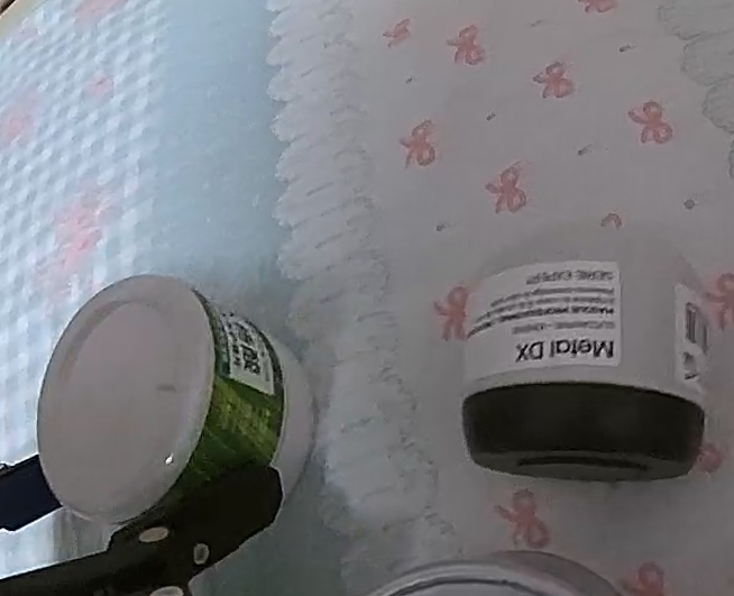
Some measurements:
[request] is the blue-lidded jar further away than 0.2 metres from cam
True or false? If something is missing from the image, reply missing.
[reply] missing
